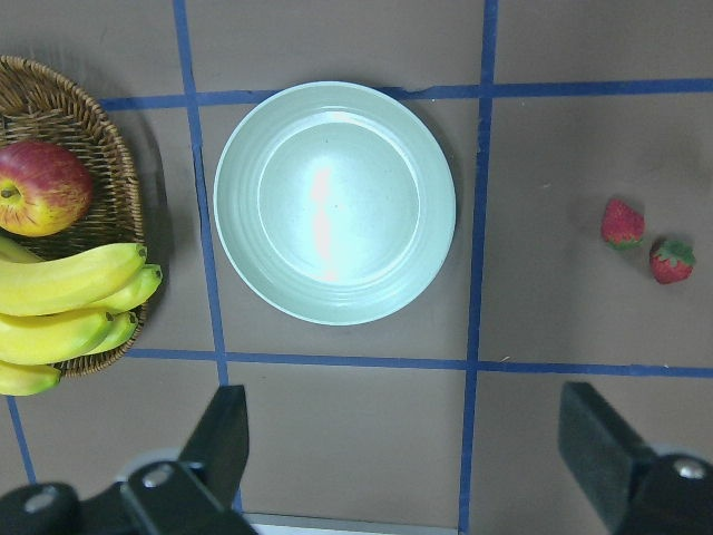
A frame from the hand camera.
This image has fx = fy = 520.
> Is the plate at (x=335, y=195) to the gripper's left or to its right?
left
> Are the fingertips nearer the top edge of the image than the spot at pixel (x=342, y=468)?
yes
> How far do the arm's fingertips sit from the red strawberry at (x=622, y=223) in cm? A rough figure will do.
31 cm
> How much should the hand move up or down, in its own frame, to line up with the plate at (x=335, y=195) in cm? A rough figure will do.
4 cm up
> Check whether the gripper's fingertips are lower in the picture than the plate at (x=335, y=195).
yes
